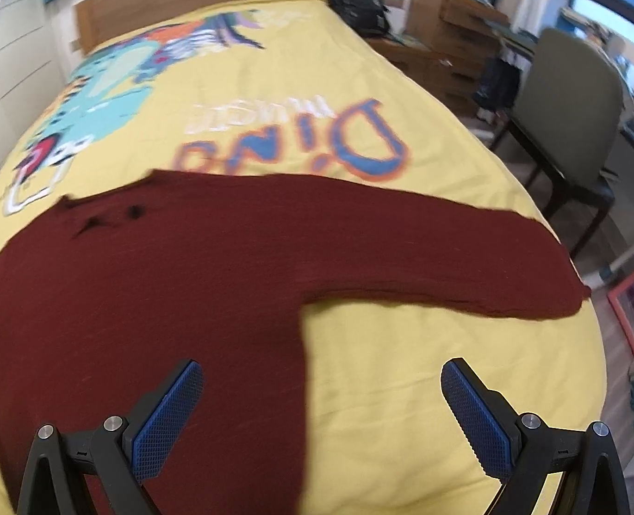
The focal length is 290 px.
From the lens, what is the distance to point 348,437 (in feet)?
0.661

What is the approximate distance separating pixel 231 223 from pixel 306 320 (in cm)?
13.3

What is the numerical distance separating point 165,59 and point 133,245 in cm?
93.4

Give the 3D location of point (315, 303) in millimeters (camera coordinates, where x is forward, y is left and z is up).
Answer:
(267, 1, -43)

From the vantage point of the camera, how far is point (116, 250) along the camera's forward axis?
11.22 inches

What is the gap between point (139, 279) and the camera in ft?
0.872

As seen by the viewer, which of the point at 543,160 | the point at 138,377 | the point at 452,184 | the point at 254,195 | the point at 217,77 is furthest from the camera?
the point at 543,160

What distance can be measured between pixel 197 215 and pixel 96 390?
22.4cm

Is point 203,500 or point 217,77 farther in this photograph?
point 217,77

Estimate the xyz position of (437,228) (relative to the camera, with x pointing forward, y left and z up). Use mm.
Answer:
(317, -142, 36)

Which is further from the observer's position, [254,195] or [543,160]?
[543,160]

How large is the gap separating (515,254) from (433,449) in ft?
0.852

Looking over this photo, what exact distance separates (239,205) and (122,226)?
16.1 cm

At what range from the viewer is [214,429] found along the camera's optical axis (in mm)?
194

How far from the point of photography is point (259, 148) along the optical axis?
39.5 centimetres

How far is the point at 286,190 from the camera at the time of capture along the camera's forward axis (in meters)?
0.330

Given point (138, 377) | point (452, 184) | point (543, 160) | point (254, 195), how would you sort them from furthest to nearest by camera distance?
point (543, 160)
point (452, 184)
point (254, 195)
point (138, 377)

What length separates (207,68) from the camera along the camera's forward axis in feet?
2.109

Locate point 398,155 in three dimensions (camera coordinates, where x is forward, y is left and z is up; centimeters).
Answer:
(40.2, -12.1, 15.5)

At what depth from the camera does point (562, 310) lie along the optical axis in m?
0.263

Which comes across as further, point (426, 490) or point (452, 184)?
point (452, 184)

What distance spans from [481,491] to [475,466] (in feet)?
0.096

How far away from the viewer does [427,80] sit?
1.376m
